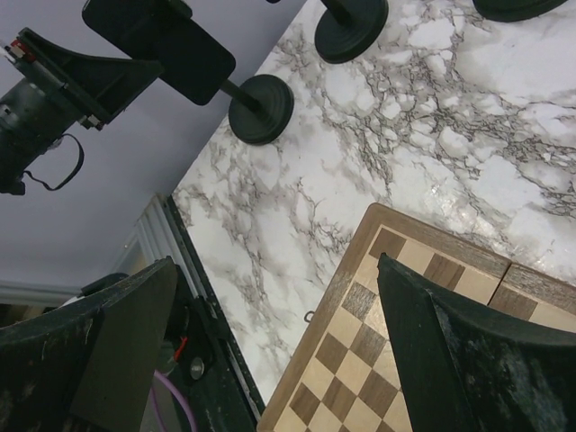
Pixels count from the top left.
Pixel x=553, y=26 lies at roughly 33.0 cm from the camera.
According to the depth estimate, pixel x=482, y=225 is 32.4 cm from the camera.
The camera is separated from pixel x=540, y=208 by 29.8 cm.
